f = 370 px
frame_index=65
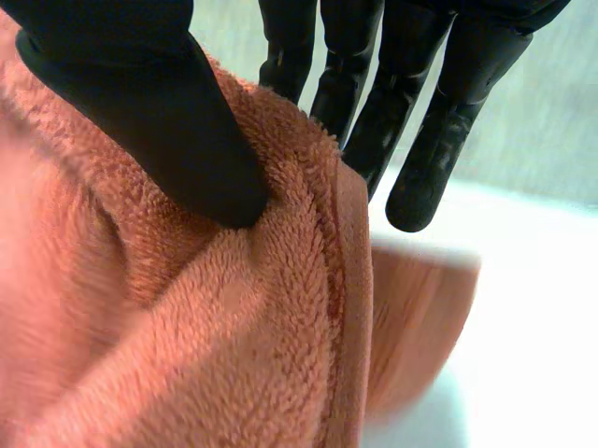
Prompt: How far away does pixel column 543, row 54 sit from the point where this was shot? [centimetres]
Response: roughly 50.5cm

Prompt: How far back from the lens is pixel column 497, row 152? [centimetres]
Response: roughly 56.7cm

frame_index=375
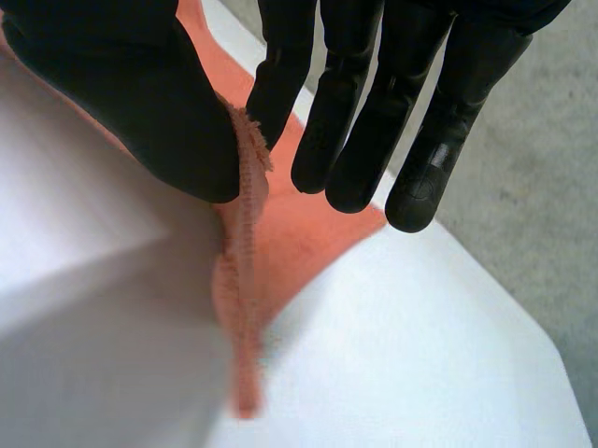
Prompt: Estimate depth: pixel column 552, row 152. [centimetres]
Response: roughly 54.8cm

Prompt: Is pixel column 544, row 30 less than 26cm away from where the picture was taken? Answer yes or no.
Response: no

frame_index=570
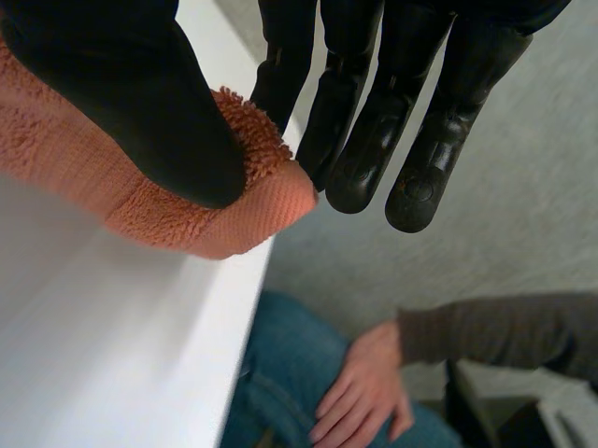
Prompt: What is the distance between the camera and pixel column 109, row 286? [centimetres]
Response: roughly 20.3cm

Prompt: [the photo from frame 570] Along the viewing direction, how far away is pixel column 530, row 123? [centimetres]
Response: roughly 60.9cm

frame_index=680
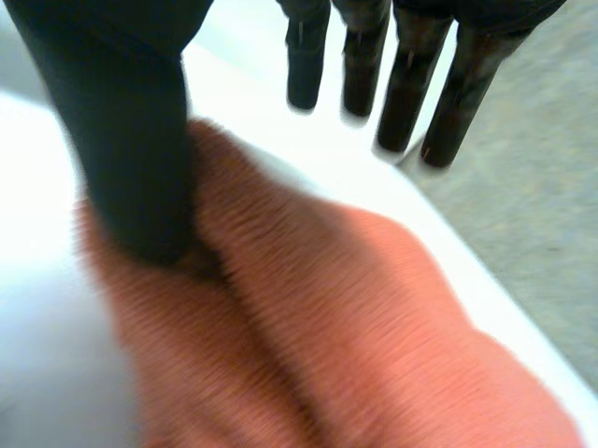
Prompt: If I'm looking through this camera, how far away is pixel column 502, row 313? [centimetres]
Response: roughly 54.1cm

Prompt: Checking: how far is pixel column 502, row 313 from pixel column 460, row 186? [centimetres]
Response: roughly 28.8cm

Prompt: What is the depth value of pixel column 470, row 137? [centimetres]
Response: roughly 75.1cm

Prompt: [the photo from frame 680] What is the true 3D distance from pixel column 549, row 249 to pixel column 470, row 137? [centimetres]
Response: roughly 27.5cm

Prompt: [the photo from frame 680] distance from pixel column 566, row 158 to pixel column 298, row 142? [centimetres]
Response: roughly 45.4cm

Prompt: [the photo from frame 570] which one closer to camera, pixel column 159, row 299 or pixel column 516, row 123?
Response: pixel column 159, row 299

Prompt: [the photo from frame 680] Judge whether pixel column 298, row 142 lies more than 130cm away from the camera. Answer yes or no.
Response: no

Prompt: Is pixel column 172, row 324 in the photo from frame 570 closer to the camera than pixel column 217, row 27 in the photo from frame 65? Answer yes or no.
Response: yes

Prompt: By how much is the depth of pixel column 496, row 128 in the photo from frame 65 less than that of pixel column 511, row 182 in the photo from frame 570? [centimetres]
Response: 11.8cm

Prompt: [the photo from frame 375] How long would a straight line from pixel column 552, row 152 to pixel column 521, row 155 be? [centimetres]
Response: roughly 4.0cm

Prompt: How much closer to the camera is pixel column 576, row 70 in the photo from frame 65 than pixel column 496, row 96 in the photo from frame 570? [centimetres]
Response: 9.6cm

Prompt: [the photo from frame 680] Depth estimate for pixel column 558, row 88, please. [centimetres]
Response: roughly 64.9cm

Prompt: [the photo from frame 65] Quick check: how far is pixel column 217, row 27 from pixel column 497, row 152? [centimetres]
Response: roughly 56.6cm

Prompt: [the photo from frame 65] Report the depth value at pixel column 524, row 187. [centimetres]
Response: roughly 56.4cm

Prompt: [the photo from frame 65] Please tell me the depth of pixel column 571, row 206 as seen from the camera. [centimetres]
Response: roughly 54.3cm

